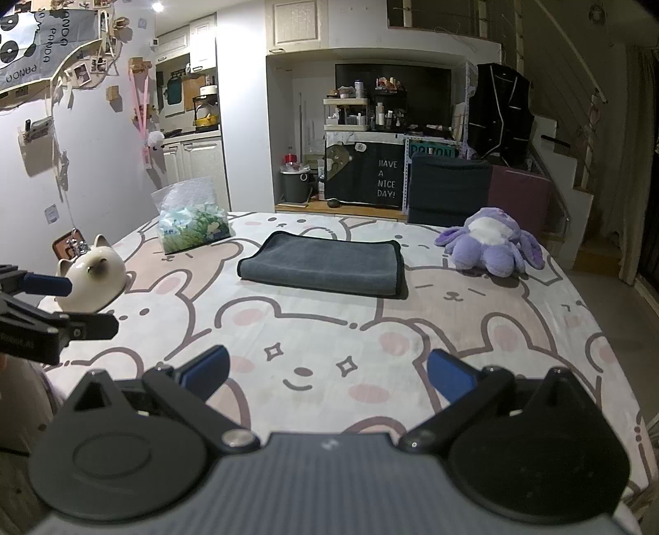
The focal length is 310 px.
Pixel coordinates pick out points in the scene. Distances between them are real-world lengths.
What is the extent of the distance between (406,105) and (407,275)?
2.058 meters

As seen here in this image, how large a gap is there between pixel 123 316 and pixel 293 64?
2547 millimetres

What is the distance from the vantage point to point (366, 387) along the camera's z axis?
14.10 inches

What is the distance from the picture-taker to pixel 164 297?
52.3cm

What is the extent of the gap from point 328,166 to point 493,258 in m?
1.997

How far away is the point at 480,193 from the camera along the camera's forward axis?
1.257 m

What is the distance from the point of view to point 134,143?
1034 mm

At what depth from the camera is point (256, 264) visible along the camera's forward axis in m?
0.565

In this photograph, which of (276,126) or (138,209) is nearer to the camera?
(138,209)

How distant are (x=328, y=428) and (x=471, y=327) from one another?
27.5 centimetres

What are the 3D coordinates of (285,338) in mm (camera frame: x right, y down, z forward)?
(-64, 85, 436)

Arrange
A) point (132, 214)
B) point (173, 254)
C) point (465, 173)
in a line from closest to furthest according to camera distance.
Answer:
point (173, 254) < point (132, 214) < point (465, 173)

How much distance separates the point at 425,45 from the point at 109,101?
6.129 feet

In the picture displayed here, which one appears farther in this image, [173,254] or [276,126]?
[276,126]

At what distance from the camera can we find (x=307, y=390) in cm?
35.6

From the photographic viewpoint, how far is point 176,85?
249.2 cm

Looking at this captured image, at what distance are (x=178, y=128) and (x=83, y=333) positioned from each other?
333.7cm

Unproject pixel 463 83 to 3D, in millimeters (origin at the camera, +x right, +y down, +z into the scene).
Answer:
(946, -1379, 1680)

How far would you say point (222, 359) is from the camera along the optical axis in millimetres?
123

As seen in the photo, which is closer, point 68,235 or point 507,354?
point 507,354

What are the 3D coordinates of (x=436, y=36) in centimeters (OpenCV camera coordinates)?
(70.8, -161.5, 145.7)

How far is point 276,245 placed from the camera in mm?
670

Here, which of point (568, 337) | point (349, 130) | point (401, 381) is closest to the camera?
point (401, 381)
